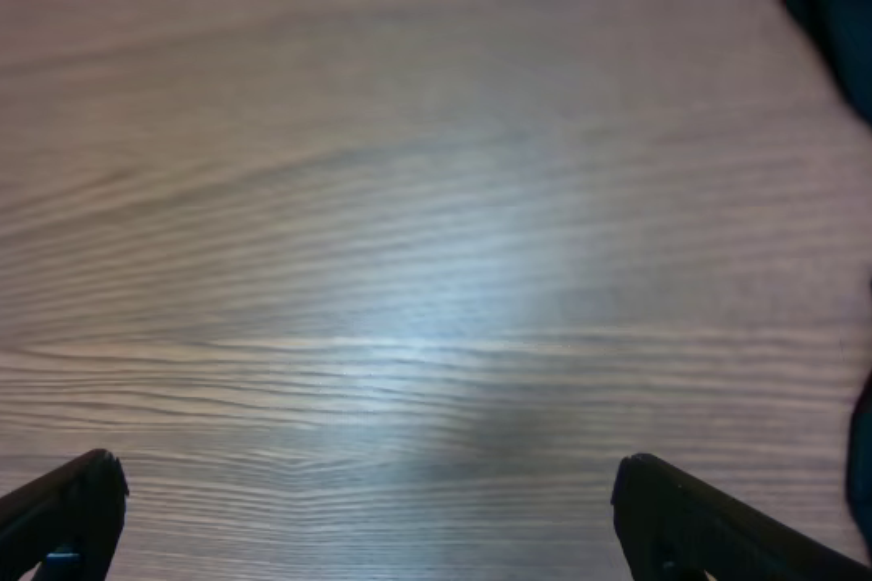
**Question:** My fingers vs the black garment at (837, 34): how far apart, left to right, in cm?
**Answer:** 24.7 centimetres right

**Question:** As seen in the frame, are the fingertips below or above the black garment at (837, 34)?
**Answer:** Below

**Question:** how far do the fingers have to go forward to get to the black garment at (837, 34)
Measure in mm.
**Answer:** Roughly 237 millimetres

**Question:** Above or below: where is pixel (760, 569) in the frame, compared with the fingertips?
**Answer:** Below

